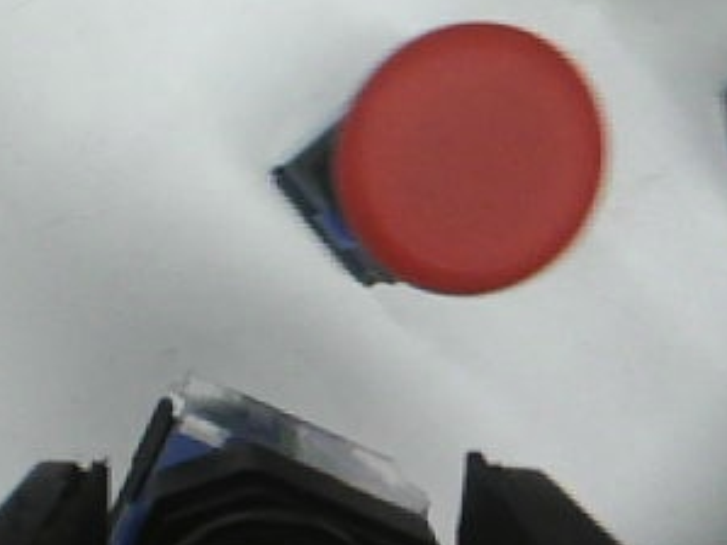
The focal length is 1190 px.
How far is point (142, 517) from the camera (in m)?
0.14
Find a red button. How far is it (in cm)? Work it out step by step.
Pixel: (470, 142)
Edge pixels: (374, 255), (568, 61)
Span in the image = sqrt((568 - 374)^2 + (255 - 61)^2) = 274 px
Real span ≈ 3.7 cm
Distance = focal length * real span / span in the image = 1190 * 3.7 / 274 = 16.1 cm
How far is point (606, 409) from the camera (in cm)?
24.2
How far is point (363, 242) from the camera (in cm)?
16.0
